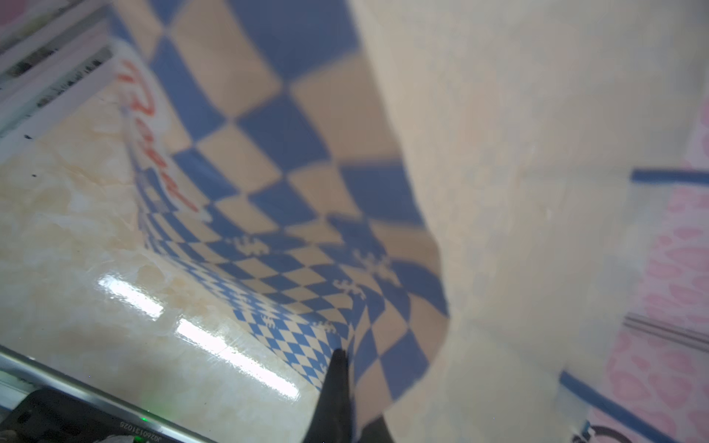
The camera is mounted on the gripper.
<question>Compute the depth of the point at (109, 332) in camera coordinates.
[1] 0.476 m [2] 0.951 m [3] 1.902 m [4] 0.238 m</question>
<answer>4</answer>
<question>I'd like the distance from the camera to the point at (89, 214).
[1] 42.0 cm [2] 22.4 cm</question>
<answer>2</answer>
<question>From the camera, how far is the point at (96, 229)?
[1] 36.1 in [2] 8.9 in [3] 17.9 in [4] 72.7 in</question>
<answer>2</answer>
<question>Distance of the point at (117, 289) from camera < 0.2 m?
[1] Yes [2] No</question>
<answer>2</answer>
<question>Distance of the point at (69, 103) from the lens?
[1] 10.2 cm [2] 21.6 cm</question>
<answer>2</answer>
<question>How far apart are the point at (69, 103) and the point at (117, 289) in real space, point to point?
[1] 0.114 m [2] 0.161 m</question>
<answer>2</answer>
